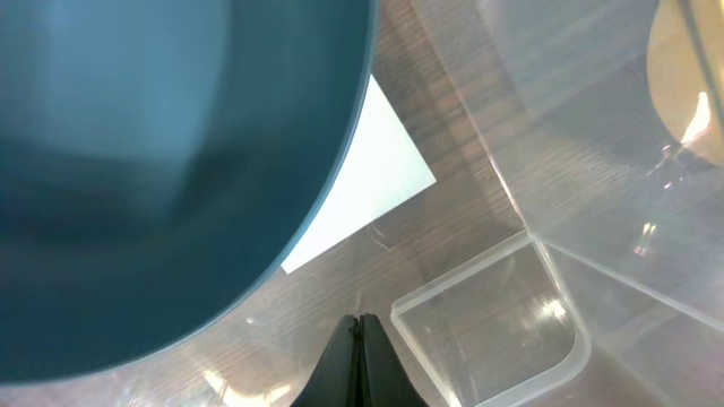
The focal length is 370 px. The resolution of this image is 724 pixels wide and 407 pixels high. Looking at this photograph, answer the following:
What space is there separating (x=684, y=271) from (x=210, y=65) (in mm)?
218

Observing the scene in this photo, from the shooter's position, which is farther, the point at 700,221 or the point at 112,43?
the point at 700,221

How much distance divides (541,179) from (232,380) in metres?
0.17

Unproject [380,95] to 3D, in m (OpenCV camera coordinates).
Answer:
(0.007, -0.041, 0.139)

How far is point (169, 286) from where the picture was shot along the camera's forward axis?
0.376 feet

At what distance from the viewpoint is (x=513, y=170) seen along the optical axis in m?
0.15

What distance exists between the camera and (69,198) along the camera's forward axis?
135mm

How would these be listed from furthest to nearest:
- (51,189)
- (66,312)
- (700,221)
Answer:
(700,221), (51,189), (66,312)

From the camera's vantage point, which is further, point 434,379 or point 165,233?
point 434,379

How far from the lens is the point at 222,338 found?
16.6 centimetres

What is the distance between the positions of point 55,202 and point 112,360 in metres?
0.07

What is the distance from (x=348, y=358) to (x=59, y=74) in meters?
0.14

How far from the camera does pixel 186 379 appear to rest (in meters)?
0.17

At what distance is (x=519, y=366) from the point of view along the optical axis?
0.17 metres

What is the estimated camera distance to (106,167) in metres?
0.14

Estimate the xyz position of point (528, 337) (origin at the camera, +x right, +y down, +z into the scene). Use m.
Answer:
(0.078, 0.062, 0.171)

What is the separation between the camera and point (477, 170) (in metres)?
0.15
